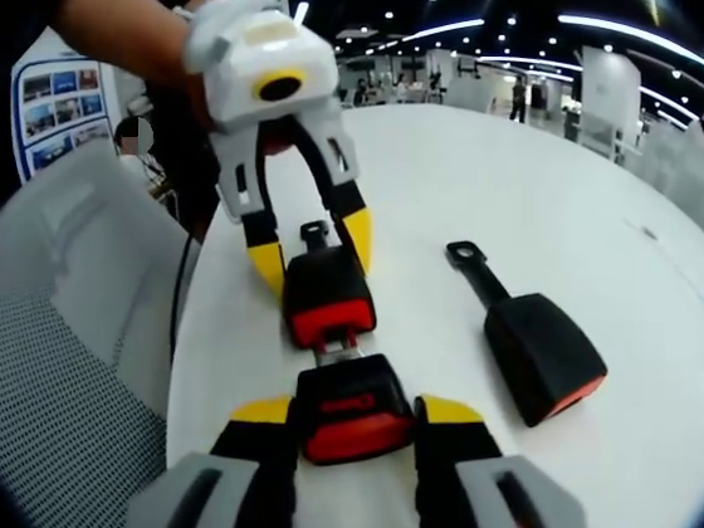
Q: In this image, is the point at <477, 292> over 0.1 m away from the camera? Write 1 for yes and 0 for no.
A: 1
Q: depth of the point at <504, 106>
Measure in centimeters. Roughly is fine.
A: ~434 cm
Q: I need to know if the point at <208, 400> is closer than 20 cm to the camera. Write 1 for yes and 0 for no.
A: 1
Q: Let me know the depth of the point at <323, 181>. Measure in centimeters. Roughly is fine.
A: ~18 cm
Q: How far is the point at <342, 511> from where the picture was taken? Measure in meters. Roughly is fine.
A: ~0.08 m
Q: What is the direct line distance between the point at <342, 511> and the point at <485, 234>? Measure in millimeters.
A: ~246 mm
